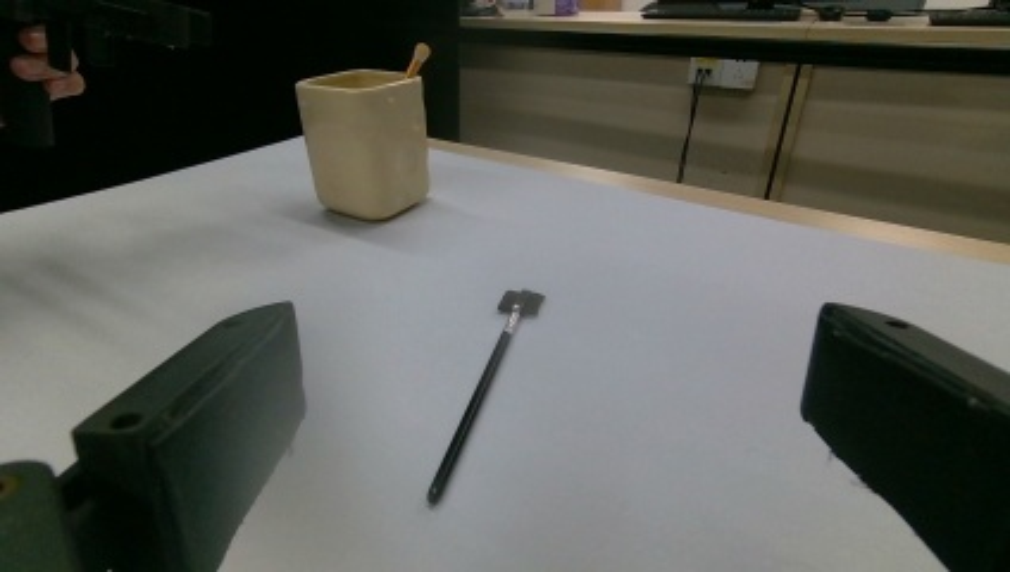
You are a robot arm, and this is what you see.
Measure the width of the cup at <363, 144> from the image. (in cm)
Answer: 9.8 centimetres
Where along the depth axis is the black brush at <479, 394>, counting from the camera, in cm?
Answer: 25.4 centimetres
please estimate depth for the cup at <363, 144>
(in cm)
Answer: 40.3 centimetres
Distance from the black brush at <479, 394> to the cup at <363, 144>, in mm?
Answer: 241 millimetres
